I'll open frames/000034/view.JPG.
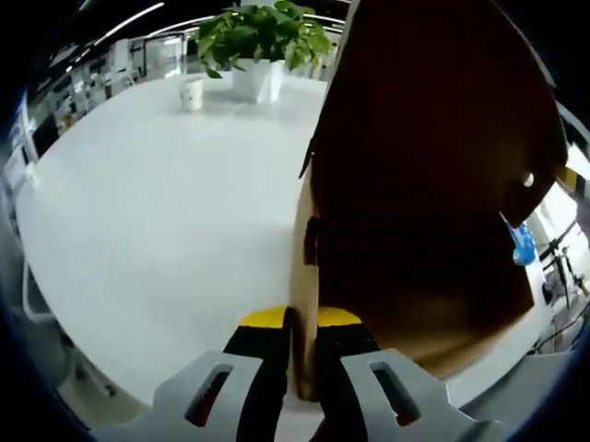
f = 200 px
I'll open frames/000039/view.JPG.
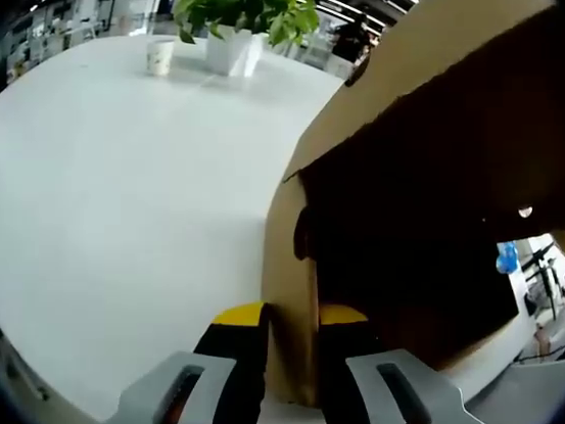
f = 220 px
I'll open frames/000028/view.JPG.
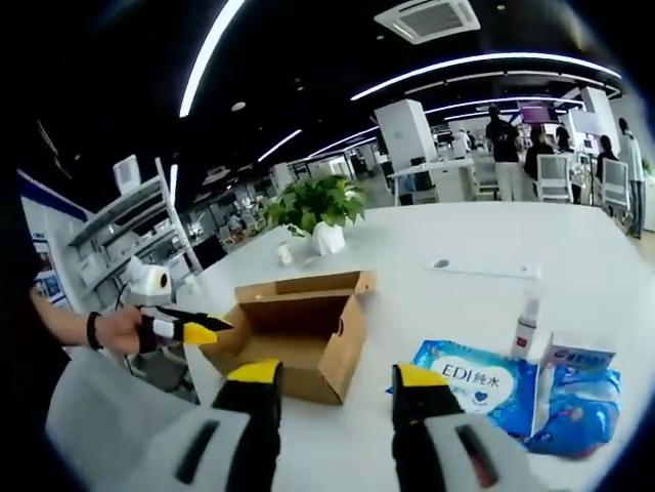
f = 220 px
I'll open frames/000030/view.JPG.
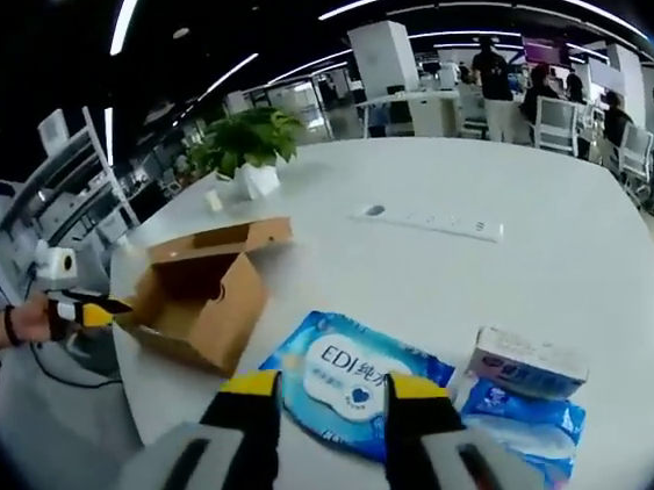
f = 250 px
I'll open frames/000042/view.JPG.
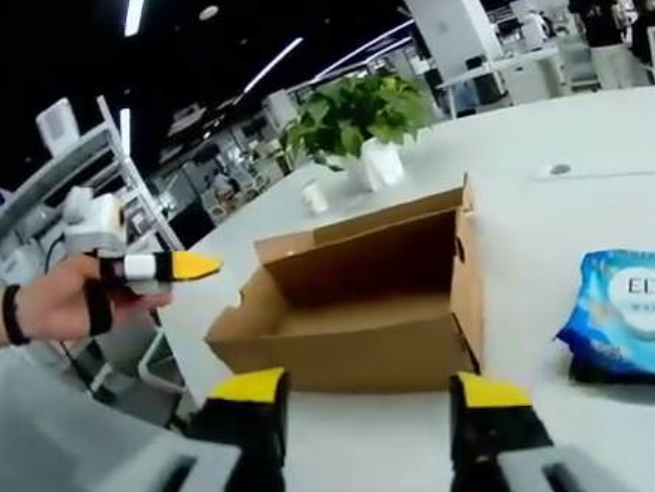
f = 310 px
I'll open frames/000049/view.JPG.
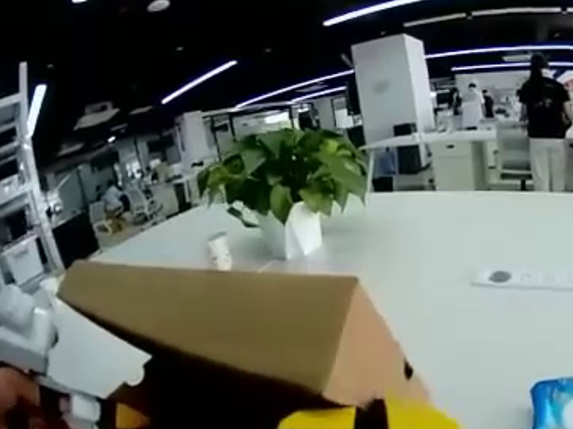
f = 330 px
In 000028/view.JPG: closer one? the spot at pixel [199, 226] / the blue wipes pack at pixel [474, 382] the blue wipes pack at pixel [474, 382]
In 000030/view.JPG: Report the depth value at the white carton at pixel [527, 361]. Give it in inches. 5.0 in
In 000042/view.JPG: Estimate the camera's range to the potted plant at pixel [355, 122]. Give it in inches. 26.1 in
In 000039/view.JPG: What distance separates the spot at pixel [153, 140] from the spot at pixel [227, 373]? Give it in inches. 10.5 in
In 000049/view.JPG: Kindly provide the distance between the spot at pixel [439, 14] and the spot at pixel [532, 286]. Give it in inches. 209.5 in
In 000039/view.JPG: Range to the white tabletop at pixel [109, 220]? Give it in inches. 5.9 in
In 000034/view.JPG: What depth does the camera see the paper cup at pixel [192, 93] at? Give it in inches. 13.5 in
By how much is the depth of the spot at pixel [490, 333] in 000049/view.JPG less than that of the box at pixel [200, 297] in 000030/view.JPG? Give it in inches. 3.4 in
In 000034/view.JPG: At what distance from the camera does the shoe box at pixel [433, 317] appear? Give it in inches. 6.1 in
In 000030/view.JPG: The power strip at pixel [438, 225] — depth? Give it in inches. 15.6 in
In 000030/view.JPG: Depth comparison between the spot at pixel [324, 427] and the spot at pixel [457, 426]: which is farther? the spot at pixel [324, 427]
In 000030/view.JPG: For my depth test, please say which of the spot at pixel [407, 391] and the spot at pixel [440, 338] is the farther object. the spot at pixel [440, 338]
